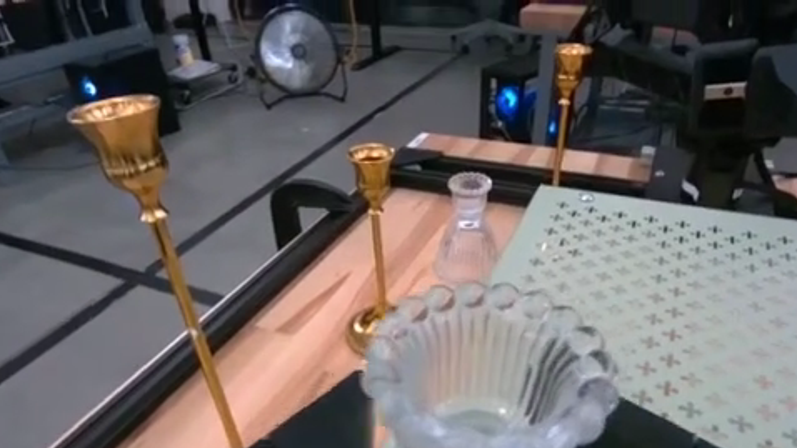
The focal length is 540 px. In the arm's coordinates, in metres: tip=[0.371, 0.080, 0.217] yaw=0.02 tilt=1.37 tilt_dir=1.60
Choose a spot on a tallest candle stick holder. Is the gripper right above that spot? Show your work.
Tallest candle stick holder: pixel (117, 122)
Where the gripper would land: (464, 399)
Offset right in the image ≈ -0.121 m
Offset up in the image ≈ 0.124 m
Image right, in the arm's axes = (cos(yaw), sin(yaw)) = (cos(0.02), sin(0.02)) = (1.000, 0.020)
Image up, in the arm's axes = (-sin(yaw), cos(yaw)) = (-0.020, 1.000)
Move = offset right * image right + offset up * image up = -0.121 * (1.000, 0.020) + 0.124 * (-0.020, 1.000) = (-0.123, 0.122) m
New position = tip + move = (0.371, 0.080) + (-0.123, 0.122) = (0.248, 0.202) m
Distance to move = sqrt((-0.123)^2 + 0.122^2) = 0.173 m
Lined up (within 0.02 m)? 0.173 >= 0.02, so no
